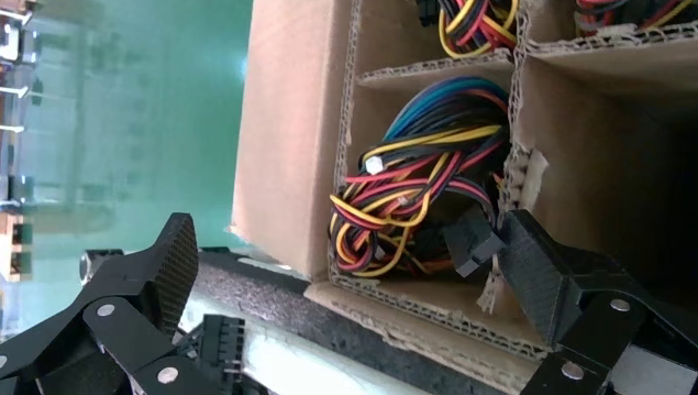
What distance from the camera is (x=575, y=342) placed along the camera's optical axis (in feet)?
0.319

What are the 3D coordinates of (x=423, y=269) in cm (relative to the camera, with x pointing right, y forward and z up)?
(3.4, 22.7, -3.4)

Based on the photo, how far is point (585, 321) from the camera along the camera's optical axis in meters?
0.104

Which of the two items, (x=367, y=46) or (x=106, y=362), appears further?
(x=367, y=46)

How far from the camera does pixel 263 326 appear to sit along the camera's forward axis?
0.239 meters

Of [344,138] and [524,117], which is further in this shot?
[344,138]

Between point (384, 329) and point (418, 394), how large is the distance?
0.088 ft

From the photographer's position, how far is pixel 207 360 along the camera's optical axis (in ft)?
0.741

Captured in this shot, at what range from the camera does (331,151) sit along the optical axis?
23.1 centimetres

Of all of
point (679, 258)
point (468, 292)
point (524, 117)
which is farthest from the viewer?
point (679, 258)

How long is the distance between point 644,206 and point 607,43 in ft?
0.442

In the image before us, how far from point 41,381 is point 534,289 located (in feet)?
0.406

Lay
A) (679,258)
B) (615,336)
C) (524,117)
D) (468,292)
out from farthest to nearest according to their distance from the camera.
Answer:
(679,258) → (468,292) → (524,117) → (615,336)

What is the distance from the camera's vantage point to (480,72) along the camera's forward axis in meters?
0.184

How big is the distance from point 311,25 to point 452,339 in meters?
0.165

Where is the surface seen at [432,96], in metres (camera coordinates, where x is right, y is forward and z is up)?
(0.033, 0.193, 0.040)

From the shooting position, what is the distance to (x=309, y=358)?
0.677ft

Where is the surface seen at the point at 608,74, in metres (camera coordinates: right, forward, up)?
(0.089, 0.172, 0.043)

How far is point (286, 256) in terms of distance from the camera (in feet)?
0.820

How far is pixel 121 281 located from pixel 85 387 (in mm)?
26

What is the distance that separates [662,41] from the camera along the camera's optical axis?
0.137 meters

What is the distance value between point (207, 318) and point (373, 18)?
6.56 inches

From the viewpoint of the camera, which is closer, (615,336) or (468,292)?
(615,336)
